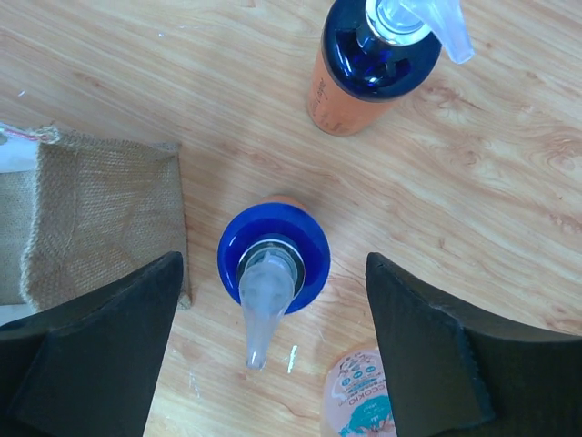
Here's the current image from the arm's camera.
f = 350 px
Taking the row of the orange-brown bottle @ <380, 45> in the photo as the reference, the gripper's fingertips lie below it.
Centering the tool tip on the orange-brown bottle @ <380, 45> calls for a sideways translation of 1.8 inches to the right.
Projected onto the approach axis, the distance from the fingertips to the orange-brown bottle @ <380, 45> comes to 2.7 inches.
